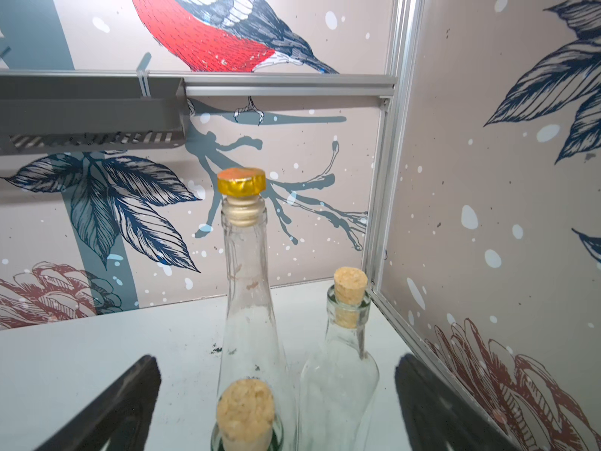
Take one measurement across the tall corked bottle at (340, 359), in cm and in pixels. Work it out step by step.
Physical span: about 5.1 cm
Edge pixels: (309, 358), (374, 361)
Apparent span = sqrt((374 - 309)^2 + (361 - 358)^2) = 65 px
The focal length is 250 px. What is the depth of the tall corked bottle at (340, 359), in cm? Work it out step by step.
Depth = focal length * physical span / apparent span = 250 * 5.1 / 65 = 19.6 cm
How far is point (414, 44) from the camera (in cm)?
46.3
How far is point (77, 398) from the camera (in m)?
0.38
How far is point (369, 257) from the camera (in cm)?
65.4
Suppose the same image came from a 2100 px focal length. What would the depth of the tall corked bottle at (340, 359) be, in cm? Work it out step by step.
Depth = focal length * physical span / apparent span = 2100 * 5.1 / 65 = 164.8 cm
